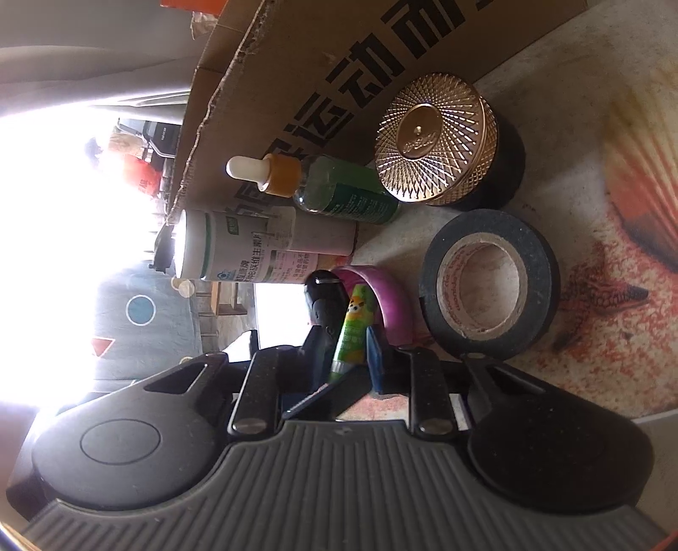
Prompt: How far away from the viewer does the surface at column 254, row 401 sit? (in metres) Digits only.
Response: 0.066

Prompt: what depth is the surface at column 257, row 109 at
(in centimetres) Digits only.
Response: 14.6

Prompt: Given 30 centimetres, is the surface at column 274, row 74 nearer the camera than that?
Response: Yes

